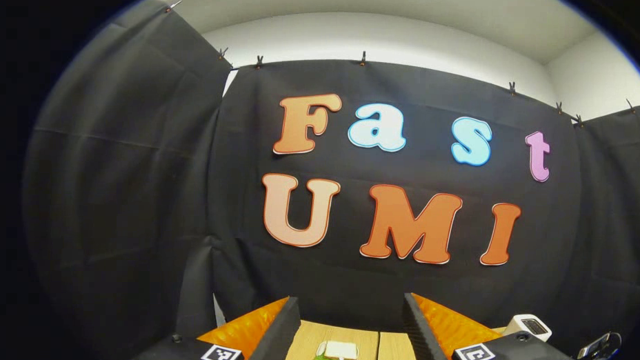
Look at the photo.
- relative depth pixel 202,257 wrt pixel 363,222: 4.7 inches.
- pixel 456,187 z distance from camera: 26.6 inches.
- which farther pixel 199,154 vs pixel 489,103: Pixel 199,154.
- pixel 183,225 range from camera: 32.3 inches.
